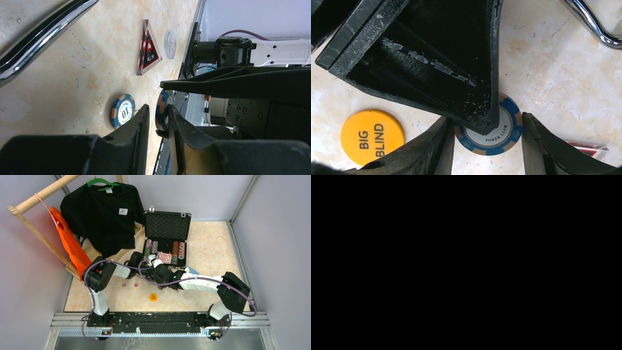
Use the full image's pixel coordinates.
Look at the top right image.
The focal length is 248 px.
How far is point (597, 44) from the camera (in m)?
0.188
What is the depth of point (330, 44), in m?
0.080
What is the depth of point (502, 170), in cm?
20.8
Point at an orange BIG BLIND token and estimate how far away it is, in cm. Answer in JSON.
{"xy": [372, 136], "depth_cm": 19.2}
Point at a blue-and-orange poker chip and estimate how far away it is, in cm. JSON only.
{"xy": [501, 129], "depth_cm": 14.0}
